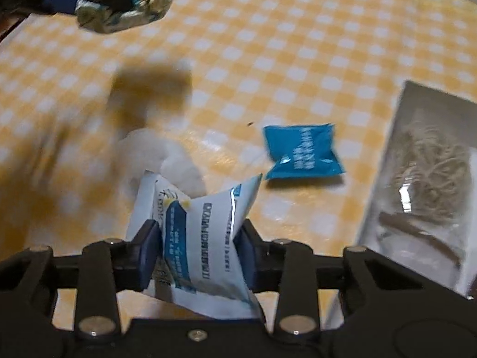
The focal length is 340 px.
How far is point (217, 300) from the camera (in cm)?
11.8
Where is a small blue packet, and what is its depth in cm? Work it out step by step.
Pixel: (301, 152)
Endpoints: (269, 152), (333, 150)
Apparent span = √((333 - 269)² + (152 - 150)²) = 64 px
Actual span ≈ 5.6 cm
Depth = focal length · actual span / apparent span = 340 · 5.6 / 64 = 29.7 cm
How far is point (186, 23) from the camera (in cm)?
43.1
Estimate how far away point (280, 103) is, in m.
0.34
